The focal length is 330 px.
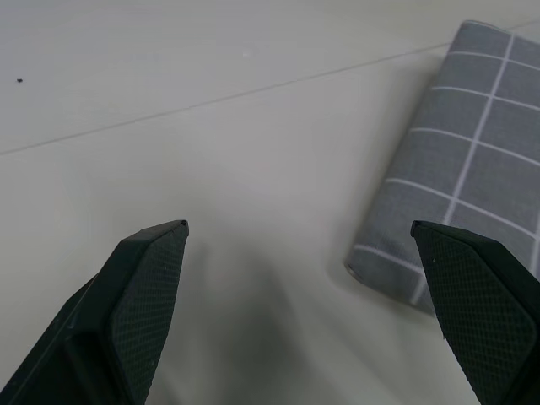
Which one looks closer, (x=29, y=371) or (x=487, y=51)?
(x=29, y=371)

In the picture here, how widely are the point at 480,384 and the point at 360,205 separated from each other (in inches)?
3.91

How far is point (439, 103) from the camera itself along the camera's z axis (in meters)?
0.186

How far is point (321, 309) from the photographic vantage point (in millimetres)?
129

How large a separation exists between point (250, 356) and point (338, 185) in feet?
0.306

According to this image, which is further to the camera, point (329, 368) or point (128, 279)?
point (329, 368)

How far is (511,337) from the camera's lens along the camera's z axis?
0.061 m

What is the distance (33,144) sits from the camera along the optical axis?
0.618ft

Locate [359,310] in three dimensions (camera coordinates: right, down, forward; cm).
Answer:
(3.4, 4.1, 12.8)

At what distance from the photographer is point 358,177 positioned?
174 millimetres

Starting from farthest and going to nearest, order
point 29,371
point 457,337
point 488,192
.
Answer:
1. point 488,192
2. point 457,337
3. point 29,371

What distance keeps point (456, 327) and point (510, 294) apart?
0.021 metres

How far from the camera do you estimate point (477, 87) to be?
0.189 metres

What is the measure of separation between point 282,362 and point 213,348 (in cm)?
2.5

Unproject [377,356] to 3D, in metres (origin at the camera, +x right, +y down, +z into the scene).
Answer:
(0.038, 0.054, 0.117)

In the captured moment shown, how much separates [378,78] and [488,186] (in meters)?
0.128

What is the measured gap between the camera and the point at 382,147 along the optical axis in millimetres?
192

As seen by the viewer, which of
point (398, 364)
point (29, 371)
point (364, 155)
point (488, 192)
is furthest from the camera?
point (364, 155)

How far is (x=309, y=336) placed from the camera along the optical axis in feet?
0.401

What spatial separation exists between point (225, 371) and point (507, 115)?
18.5 centimetres

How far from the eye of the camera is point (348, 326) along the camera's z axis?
4.89 inches

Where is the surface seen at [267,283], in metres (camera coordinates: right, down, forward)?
(-0.001, 0.033, 0.136)
